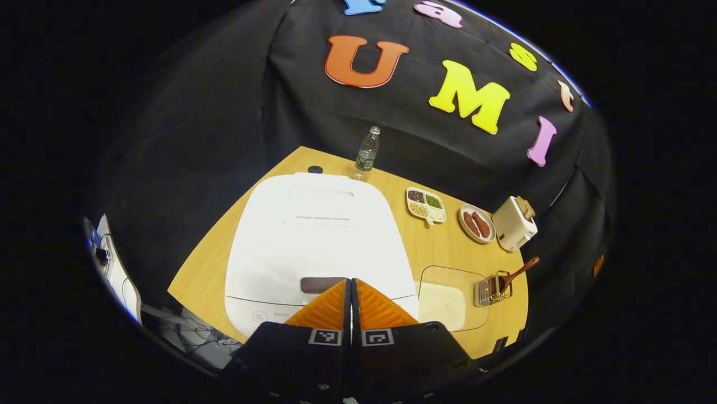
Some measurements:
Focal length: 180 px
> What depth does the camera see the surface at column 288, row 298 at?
The camera is separated from the surface at column 288, row 298 by 13.2 cm.
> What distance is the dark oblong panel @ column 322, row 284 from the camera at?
From the look of it, the dark oblong panel @ column 322, row 284 is 15.0 cm from the camera.
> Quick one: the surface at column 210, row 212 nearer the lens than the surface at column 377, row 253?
no
